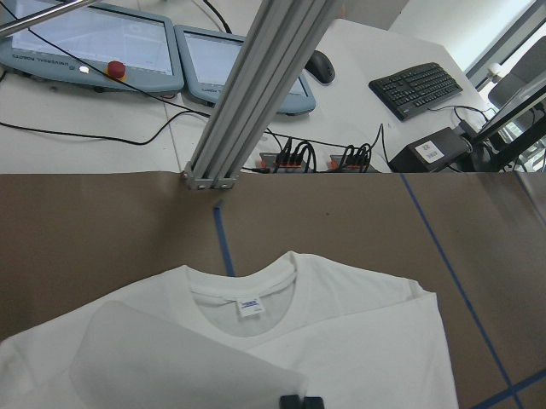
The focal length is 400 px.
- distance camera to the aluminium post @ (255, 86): 0.416 meters
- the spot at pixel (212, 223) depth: 0.519 meters
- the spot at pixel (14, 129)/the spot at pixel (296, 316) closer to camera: the spot at pixel (296, 316)
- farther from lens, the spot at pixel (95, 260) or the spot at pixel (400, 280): the spot at pixel (400, 280)
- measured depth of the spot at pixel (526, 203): 0.920 meters
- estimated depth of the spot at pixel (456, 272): 0.677 meters
